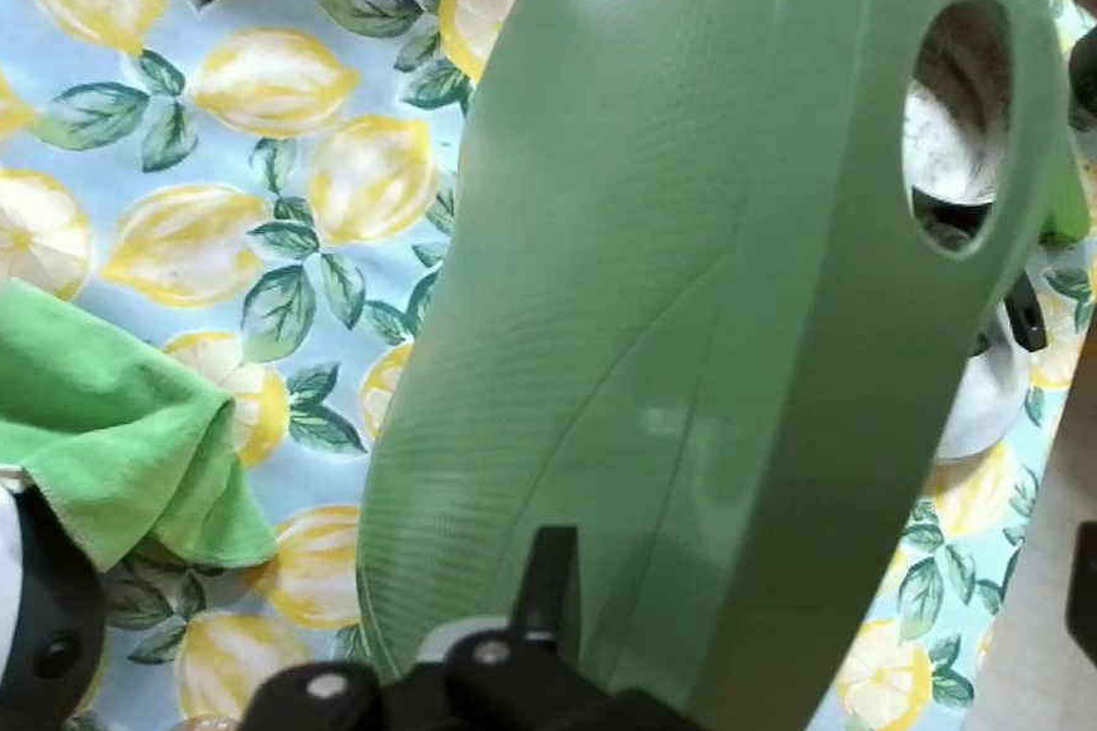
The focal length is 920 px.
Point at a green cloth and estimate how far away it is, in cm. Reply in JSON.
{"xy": [84, 408], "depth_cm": 45.5}
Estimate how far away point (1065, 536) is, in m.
1.572
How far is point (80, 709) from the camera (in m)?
0.460
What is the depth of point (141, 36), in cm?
49.8
